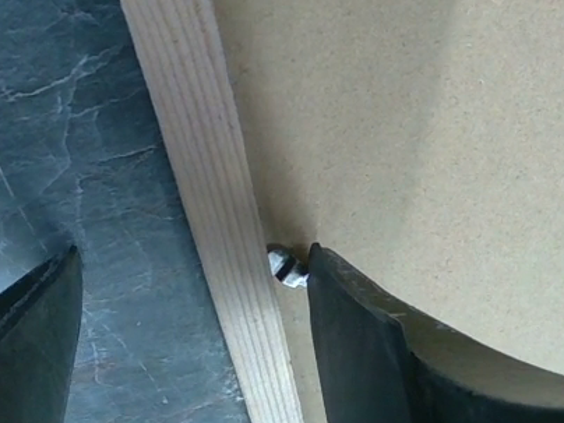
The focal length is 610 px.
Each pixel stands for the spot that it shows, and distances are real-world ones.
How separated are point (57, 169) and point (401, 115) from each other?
0.083m

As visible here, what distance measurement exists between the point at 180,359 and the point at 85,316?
0.035m

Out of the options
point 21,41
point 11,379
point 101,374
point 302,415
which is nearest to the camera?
point 11,379

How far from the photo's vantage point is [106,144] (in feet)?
0.427

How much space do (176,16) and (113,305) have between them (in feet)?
0.267

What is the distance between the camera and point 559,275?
8.39 inches

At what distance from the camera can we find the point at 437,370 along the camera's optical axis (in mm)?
80

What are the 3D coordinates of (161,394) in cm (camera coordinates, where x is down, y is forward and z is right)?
(5.7, 18.7, -3.8)

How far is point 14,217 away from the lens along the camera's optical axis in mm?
133

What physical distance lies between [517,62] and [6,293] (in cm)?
12.9

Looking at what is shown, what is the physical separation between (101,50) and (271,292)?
0.079 metres

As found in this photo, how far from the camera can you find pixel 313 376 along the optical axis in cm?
20.4

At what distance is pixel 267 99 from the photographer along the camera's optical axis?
137mm

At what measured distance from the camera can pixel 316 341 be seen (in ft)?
0.464

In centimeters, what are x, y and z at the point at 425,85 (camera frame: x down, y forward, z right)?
(-3.0, 15.0, 3.4)

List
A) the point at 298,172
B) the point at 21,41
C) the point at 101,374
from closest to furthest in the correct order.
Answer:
the point at 21,41
the point at 298,172
the point at 101,374

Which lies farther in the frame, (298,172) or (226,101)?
(298,172)

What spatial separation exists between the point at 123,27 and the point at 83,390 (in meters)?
0.111

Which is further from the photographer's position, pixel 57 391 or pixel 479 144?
pixel 479 144

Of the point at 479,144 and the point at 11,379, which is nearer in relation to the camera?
the point at 11,379

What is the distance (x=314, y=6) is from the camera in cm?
12.8

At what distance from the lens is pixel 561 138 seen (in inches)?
6.91

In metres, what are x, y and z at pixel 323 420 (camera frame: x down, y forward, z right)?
(0.074, 0.219, 0.014)
